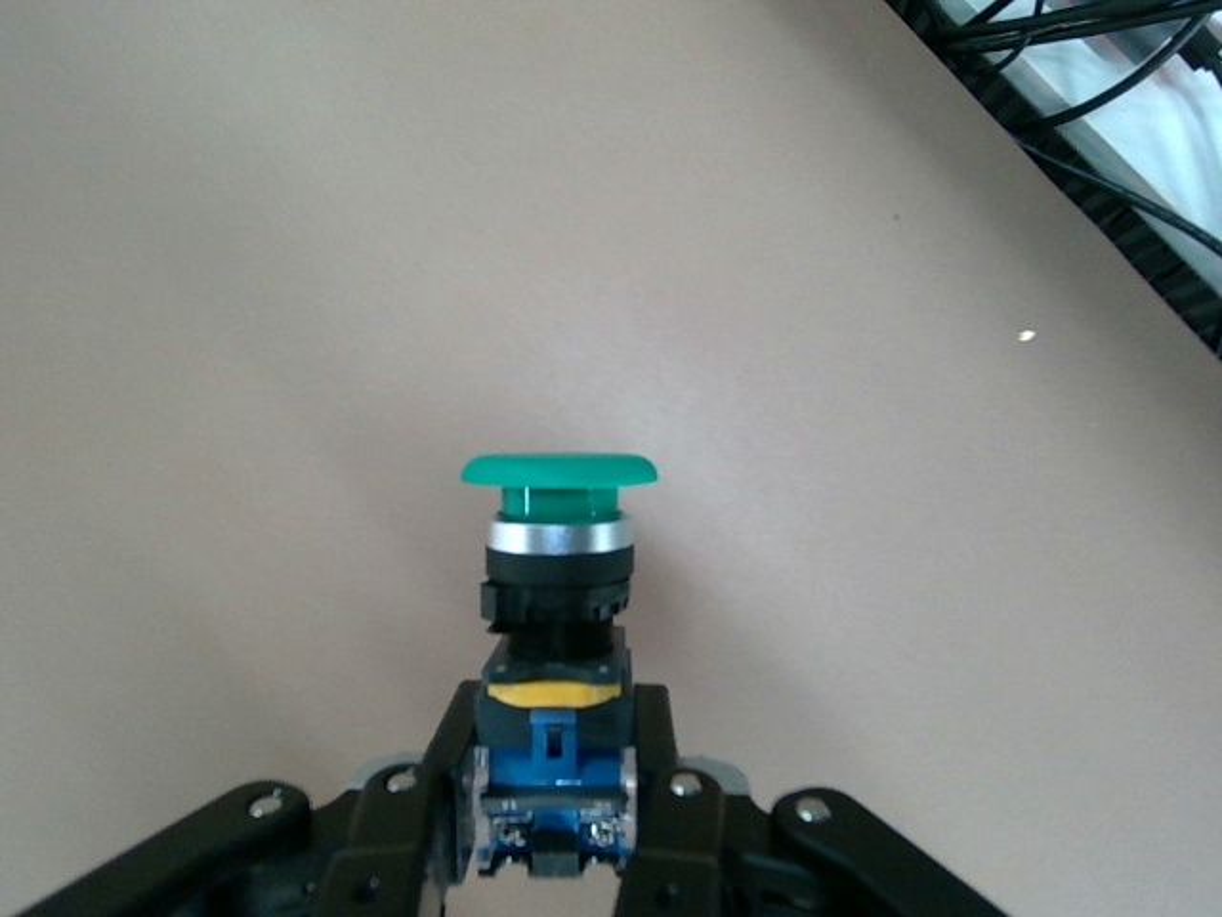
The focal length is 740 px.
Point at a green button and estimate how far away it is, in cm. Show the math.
Location: (569, 488)
Endpoints: (559, 453), (559, 522)
Size in the image = 522 − 453 = 69 px
True size ≈ 1.3 cm
Distance from the camera = focal length × true size / size in the image = 740 × 1.3 / 69 = 13.9 cm
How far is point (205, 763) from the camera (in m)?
0.340
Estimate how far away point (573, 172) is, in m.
0.343
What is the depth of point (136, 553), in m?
0.344
